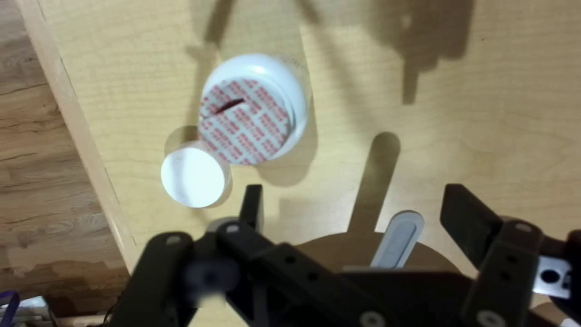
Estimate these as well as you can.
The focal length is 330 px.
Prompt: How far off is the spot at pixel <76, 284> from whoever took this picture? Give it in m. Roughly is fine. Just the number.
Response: 1.34

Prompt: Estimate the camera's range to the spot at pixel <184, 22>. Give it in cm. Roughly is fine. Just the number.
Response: 21

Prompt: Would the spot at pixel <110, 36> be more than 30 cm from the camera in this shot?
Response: no

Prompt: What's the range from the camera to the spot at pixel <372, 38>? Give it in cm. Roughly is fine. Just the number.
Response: 20

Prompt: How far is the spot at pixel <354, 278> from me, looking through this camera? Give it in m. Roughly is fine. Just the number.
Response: 0.09

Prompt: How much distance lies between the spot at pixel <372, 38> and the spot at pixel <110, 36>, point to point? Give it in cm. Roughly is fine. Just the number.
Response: 16

